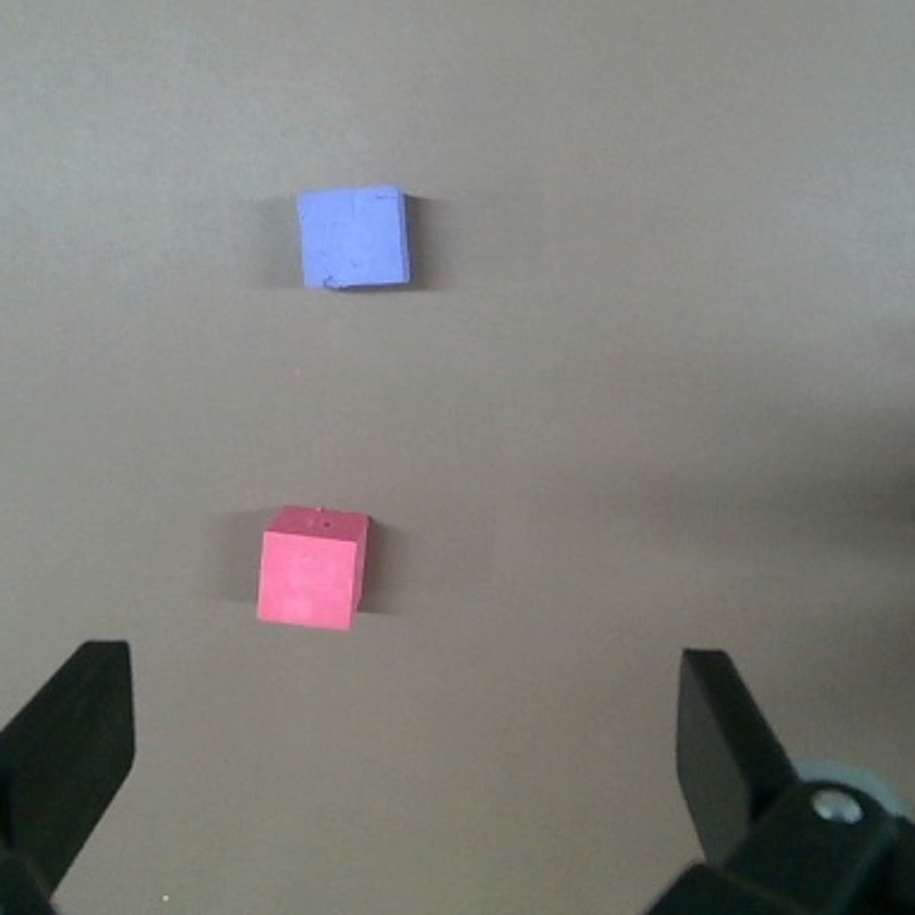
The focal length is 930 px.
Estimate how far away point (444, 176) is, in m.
0.619
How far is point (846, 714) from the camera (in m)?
0.649
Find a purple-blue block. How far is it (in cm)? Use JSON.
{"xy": [353, 226], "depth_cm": 56.7}
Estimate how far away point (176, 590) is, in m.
0.647
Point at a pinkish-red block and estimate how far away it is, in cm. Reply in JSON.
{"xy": [317, 544], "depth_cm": 58.6}
